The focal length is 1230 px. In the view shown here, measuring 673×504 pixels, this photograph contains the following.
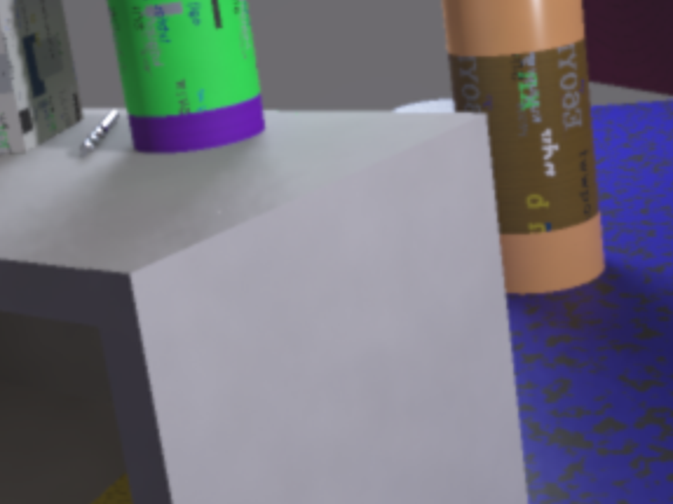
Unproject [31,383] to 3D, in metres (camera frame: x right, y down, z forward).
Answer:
(-0.172, 0.074, 0.704)

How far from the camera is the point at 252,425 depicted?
0.37 m

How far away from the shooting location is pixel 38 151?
20.36 inches

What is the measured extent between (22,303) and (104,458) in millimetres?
256

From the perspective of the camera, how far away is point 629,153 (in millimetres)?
1092

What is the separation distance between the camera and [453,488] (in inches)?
18.34

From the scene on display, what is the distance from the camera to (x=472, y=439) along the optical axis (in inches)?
18.67

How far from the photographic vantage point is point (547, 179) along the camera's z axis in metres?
0.76

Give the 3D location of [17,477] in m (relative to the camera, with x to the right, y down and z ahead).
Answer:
(-0.151, 0.107, 0.597)

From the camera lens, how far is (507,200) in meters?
0.77

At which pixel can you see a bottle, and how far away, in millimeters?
(177, 3), 457 millimeters

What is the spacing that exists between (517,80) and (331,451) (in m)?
0.40

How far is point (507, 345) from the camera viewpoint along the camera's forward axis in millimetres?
491
